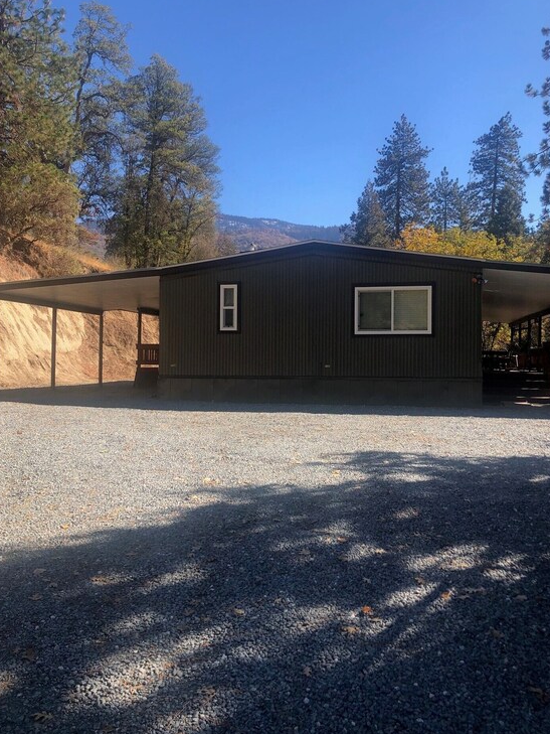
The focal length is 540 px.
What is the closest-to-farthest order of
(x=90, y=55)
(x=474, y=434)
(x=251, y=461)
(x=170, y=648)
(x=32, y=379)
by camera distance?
(x=170, y=648)
(x=251, y=461)
(x=474, y=434)
(x=32, y=379)
(x=90, y=55)

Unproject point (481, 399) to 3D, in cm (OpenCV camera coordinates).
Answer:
(442, 69, 1162)

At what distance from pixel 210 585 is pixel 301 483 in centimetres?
205

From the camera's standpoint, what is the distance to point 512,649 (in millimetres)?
2287

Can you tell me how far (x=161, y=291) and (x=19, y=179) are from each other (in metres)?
10.2

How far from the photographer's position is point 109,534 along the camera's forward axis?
3.61 metres

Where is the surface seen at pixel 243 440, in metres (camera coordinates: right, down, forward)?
(-0.41, 0.97, 7.18)

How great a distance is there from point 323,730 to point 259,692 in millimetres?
289

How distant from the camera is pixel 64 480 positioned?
496 cm

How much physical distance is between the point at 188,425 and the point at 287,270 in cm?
525

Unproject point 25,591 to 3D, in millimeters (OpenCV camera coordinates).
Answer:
(-1291, 1160, 2822)

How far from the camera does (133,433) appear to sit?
7722 mm

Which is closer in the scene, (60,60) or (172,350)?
(172,350)

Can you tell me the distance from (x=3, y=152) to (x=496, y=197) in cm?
3820

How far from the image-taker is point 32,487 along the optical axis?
15.5 feet

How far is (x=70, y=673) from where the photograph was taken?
84.4 inches

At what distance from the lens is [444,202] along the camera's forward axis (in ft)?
168

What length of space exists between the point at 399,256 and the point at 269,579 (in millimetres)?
9890

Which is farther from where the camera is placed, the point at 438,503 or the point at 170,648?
the point at 438,503

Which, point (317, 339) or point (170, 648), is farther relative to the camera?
point (317, 339)

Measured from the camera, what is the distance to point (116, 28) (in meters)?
29.2

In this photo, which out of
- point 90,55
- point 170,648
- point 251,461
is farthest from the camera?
point 90,55

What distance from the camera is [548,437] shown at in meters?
7.47
